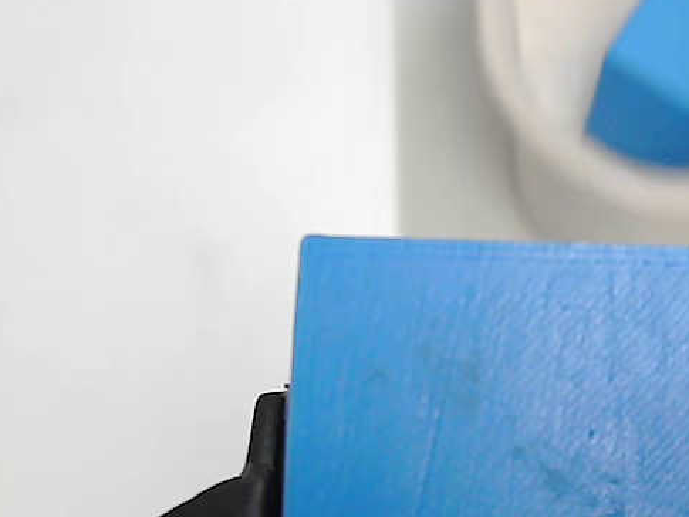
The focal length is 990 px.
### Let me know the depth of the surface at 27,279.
33.4 centimeters

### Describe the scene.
A large, flat blue surface with scuff marks fills the lower right, with a black part beside its left edge. At the top right is a pale, rounded container with a blue object in it. The background is mostly plain white, with a greyish area near the container.

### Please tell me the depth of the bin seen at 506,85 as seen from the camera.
29.5 centimeters

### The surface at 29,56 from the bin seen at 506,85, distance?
20.0 centimeters

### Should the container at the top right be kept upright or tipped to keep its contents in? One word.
Upright

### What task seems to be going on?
The gripper seems to be moving blue objects into or out of a pale container.

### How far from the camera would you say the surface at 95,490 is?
30.5 centimeters

